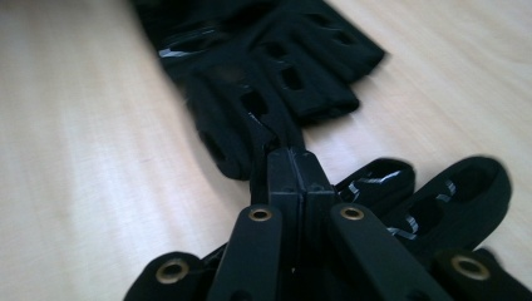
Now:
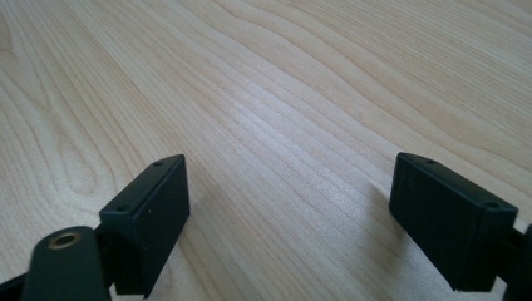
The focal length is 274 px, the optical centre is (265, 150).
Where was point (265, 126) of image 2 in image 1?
out of view
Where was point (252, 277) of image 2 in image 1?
out of view
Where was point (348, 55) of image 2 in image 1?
out of view
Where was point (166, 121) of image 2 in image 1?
out of view
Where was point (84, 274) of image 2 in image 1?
on the gripper
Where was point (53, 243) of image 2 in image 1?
on the gripper
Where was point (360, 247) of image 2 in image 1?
out of view
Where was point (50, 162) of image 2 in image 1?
out of view
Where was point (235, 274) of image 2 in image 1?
out of view
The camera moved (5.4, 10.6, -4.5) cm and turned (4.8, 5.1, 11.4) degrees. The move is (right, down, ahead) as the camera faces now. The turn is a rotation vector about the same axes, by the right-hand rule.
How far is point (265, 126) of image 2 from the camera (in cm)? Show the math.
In image 1: out of view, so can't triangulate
Depth ~ 12.1 cm
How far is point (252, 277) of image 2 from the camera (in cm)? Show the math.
In image 1: out of view, so can't triangulate
Depth ~ 9.1 cm
